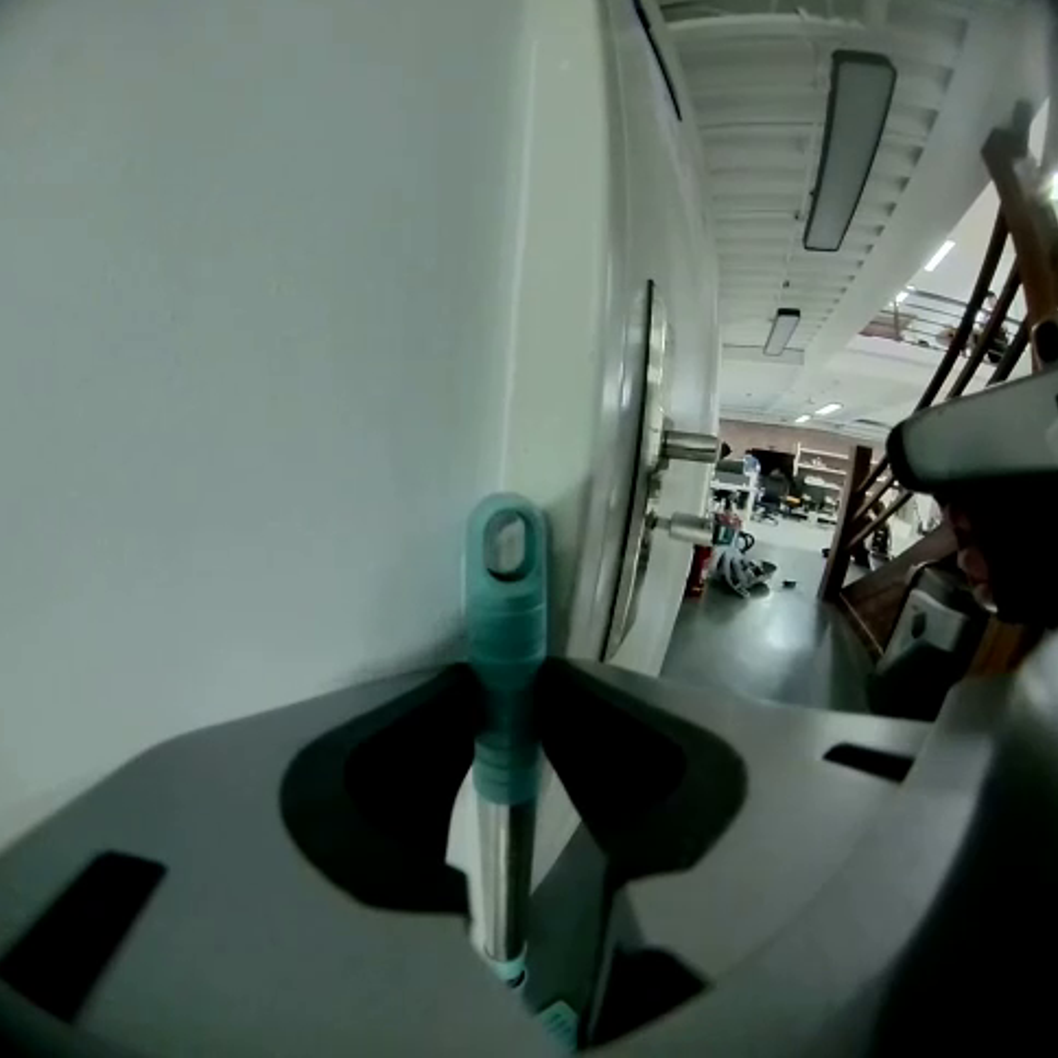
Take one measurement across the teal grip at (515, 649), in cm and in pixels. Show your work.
Physical span ~ 2.3 cm
Endpoints: (468, 649), (545, 649)
Apparent span = 545 - 468 = 77 px
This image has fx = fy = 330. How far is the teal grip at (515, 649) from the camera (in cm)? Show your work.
Depth = focal length * physical span / apparent span = 330 * 2.3 / 77 = 9.9 cm
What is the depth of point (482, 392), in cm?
10.3
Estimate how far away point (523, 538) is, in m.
0.10
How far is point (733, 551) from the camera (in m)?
2.38
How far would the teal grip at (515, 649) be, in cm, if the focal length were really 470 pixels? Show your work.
Depth = focal length * physical span / apparent span = 470 * 2.3 / 77 = 14.0 cm
